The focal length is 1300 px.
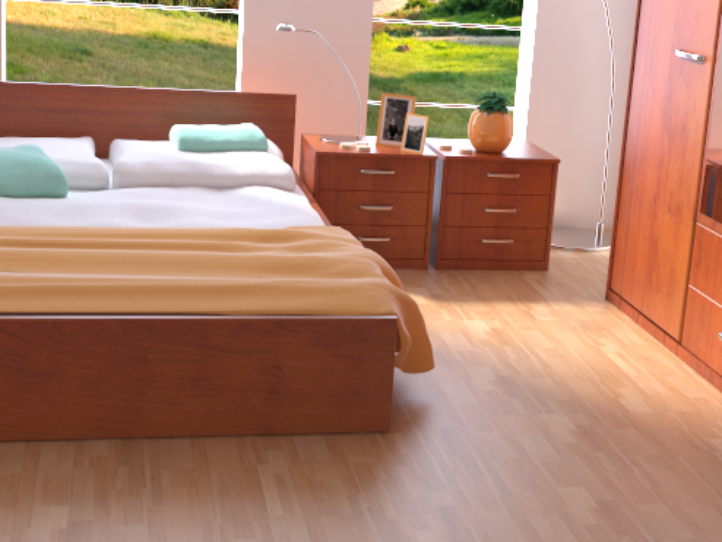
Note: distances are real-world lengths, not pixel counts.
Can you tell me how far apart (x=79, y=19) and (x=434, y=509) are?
4838 millimetres

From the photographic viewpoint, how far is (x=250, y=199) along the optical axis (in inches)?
168

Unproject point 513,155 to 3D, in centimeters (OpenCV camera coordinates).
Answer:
(56, -42, 472)

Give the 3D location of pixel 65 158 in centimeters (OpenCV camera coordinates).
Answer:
(-98, -38, 438)

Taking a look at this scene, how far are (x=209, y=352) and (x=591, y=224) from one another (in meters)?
2.86

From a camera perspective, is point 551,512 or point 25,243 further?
point 25,243

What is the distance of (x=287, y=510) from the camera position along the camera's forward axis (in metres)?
2.77

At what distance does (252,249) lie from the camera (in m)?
3.52

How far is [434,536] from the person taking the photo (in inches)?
106

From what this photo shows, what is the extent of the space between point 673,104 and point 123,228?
170 cm

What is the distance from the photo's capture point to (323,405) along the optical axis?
3164mm

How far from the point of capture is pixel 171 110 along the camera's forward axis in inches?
192

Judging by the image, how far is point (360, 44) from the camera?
204 inches

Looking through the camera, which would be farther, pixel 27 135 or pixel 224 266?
pixel 27 135

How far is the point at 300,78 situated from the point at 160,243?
71.8 inches

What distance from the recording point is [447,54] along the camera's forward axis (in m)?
7.18

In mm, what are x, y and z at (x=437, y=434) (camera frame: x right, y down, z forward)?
(191, 405, 3221)

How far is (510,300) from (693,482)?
4.86 feet

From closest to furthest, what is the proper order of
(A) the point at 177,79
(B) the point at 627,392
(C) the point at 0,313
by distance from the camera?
(C) the point at 0,313 → (B) the point at 627,392 → (A) the point at 177,79

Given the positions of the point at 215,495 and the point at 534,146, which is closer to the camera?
the point at 215,495

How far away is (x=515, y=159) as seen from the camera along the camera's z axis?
15.3 feet

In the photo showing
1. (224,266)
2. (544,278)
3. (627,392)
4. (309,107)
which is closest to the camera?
(224,266)

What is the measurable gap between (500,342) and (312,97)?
166 centimetres
